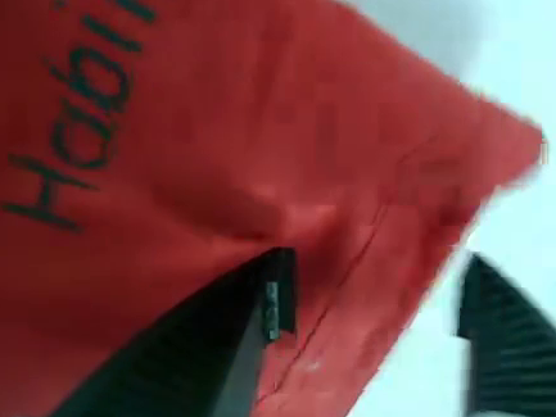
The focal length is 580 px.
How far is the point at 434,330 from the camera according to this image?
169mm

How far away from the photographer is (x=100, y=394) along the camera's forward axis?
90 mm

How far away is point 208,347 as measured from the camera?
0.103m

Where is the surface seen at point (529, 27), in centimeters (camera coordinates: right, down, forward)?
(5.7, -4.1, 12.7)

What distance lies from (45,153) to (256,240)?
50mm

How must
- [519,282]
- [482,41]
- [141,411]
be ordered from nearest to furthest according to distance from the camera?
[141,411] → [482,41] → [519,282]

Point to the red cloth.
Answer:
(162, 198)

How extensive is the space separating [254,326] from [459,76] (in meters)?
0.075

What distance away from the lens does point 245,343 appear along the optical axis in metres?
0.109

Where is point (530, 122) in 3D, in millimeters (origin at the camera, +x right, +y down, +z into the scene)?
(62, -21, 136)

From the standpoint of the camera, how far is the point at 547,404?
0.083m

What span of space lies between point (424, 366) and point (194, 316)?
93 millimetres

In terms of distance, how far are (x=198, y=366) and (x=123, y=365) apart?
0.012 metres

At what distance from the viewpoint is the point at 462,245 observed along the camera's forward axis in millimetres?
155

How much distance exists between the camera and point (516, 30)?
0.417ft

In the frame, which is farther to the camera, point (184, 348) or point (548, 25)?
point (548, 25)

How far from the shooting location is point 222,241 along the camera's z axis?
0.139 m

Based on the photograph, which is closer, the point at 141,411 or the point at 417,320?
the point at 141,411
